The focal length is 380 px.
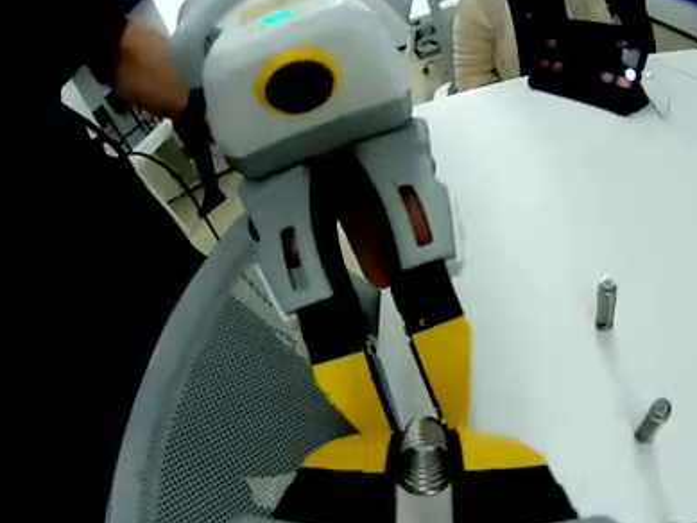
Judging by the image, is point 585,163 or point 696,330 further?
point 585,163

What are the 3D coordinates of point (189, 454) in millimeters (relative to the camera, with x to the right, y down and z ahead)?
(-126, 141, 239)

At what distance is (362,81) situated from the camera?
0.378 ft

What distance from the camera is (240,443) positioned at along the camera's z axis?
27.2 centimetres

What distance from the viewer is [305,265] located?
143mm

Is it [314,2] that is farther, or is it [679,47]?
[679,47]

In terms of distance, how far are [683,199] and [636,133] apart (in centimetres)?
15.3

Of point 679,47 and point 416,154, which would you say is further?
point 679,47

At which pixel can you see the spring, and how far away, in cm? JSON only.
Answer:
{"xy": [420, 457], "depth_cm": 9.9}

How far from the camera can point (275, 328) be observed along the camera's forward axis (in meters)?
0.340

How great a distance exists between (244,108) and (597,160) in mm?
437

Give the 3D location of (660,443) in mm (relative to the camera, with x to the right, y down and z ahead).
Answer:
(204, 130, 169)

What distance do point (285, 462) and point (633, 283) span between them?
34.3 cm

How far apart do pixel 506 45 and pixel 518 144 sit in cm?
49.3

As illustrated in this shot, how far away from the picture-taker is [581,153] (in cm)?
40.2

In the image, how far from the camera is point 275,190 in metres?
0.154

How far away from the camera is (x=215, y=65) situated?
0.105m

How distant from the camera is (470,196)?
44.2cm
